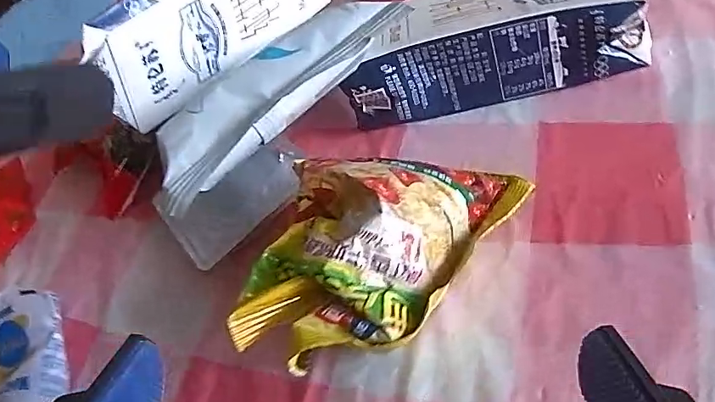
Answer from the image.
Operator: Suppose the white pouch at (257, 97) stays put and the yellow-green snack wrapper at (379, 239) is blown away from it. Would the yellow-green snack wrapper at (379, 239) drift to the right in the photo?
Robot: yes
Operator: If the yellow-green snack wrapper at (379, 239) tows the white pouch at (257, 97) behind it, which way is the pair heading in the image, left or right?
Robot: right
